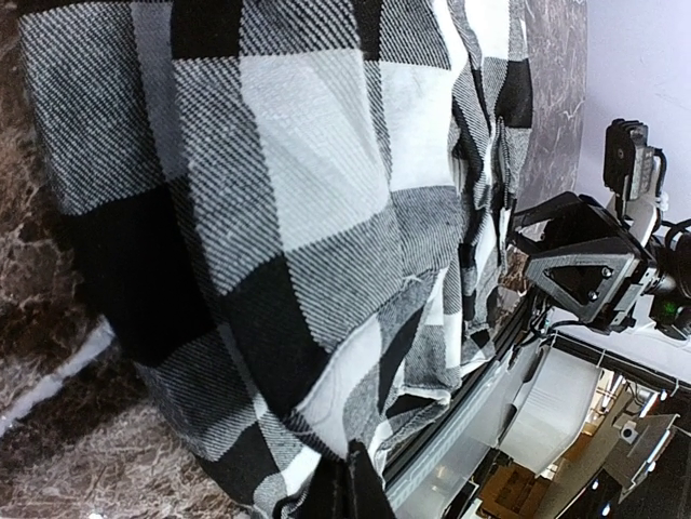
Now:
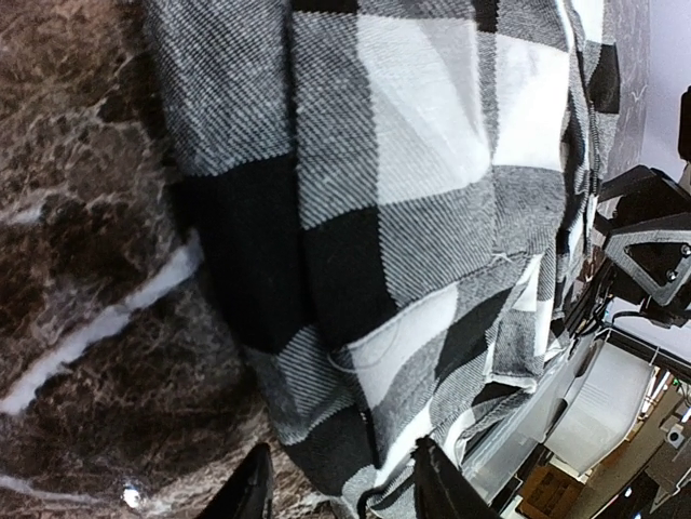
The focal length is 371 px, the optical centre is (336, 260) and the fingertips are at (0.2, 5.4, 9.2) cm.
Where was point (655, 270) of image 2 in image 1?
[578, 290]
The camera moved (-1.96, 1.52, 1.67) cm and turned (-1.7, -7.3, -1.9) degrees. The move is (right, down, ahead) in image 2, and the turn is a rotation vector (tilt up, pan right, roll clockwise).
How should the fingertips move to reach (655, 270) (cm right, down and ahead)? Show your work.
Match in image 1: (578, 290)
Lens distortion: too large to triangulate
Estimated depth ~ 18.1 cm
Right of the camera ~ 21.1 cm
Down from the camera ~ 0.7 cm
Offset = (right, down, depth) - fingertips = (21.1, 0.7, 18.1) - (0.2, 5.4, 9.2) = (20.9, -4.7, 8.9) cm
Is that point where the fingertips would close? no
